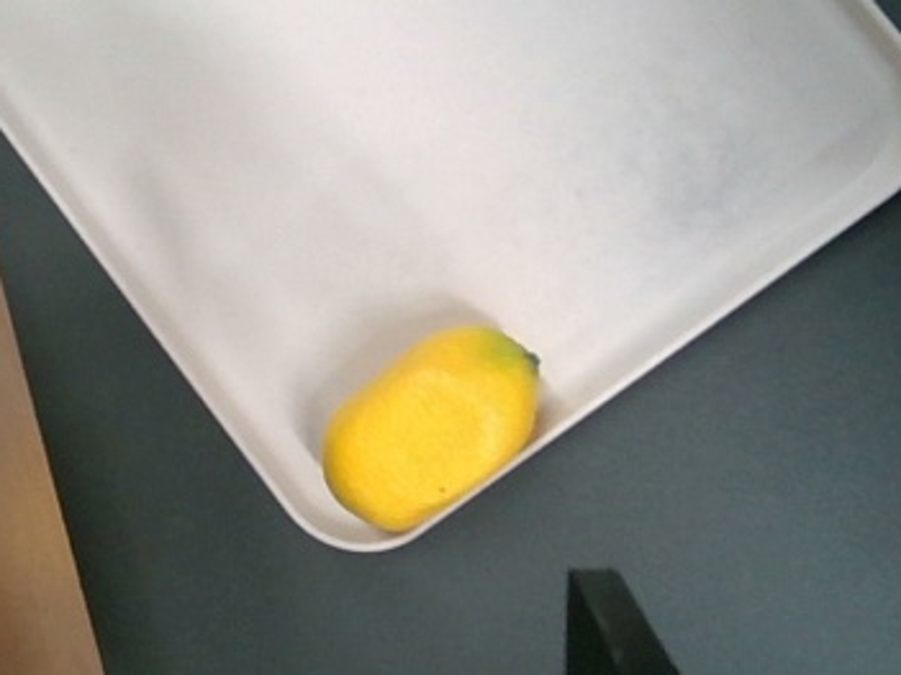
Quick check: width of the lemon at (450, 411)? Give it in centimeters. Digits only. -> 4.8
